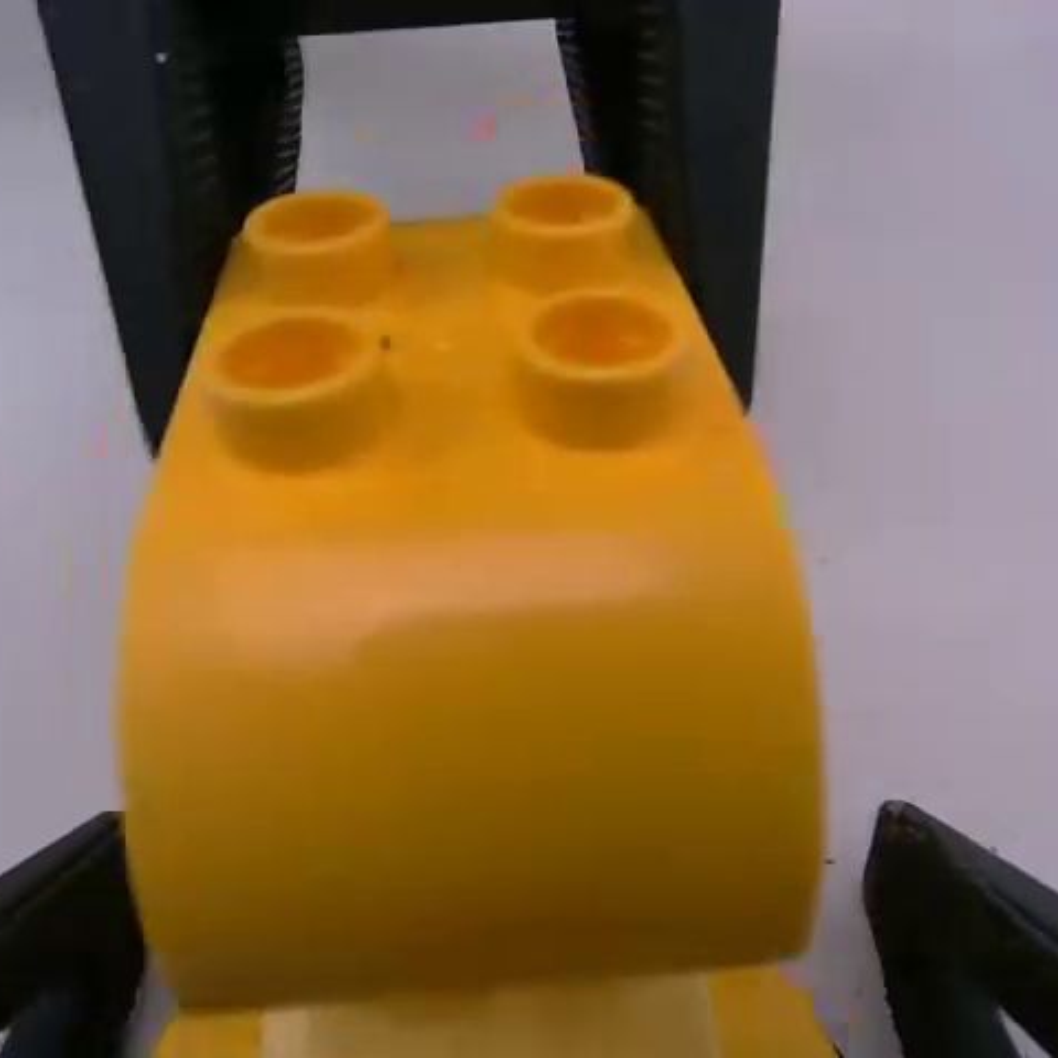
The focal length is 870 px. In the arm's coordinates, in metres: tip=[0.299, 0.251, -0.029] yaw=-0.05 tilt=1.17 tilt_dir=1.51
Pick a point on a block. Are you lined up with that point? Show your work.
Block: at (474, 750)
Where the gripper would land if lowered vertically: (505, 856)
Error right in the picture ~ -0.003 m
Error up in the picture ~ -0.016 m (measured in the arm's xy plane; from this camera angle, the point appears above the landing spot)
Picture right, in the arm's axes = (cos(yaw), sin(yaw)) = (cos(-0.05), sin(-0.05)) = (0.999, -0.050)
Picture up, in the arm's axes = (-sin(yaw), cos(yaw)) = (0.050, 0.999)
Move = error right * picture right + error up * picture up = -0.003 * (0.999, -0.050) + (-0.016) * (0.050, 0.999) = (-0.004, -0.016) m
New position = tip + move = (0.299, 0.251) + (-0.004, -0.016) = (0.295, 0.235) m
Length of the move = sqrt((-0.004)**2 + (-0.016)**2) = 0.016 m
Lined up (within 0.02 m)? 0.016 < 0.02, so yes
